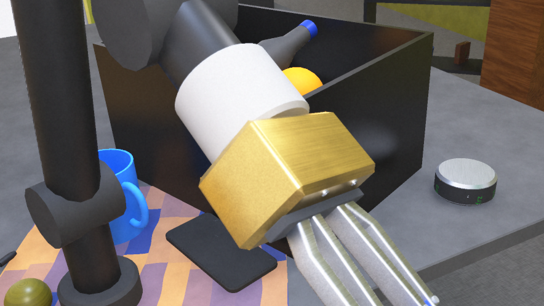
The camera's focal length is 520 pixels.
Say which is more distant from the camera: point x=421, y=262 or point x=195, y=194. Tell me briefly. Seen from the camera, of point x=421, y=262 and point x=195, y=194 the further one is point x=195, y=194.
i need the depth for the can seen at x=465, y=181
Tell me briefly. In camera coordinates, the can seen at x=465, y=181 has a depth of 28.8 inches.
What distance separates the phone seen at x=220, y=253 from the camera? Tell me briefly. The phone seen at x=220, y=253 is at a depth of 26.2 inches.
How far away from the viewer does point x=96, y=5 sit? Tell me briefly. Point x=96, y=5 sits 14.0 inches from the camera.
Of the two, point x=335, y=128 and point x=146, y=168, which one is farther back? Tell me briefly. Between point x=335, y=128 and point x=146, y=168, the object deeper in the scene is point x=146, y=168.
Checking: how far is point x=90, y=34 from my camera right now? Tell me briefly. Relative to the camera, point x=90, y=34 sits at a depth of 66.6 inches.
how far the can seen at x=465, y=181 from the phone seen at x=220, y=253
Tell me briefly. Between the can seen at x=465, y=181 and the phone seen at x=220, y=253, the distance is 13.9 inches.
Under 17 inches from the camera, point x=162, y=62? yes
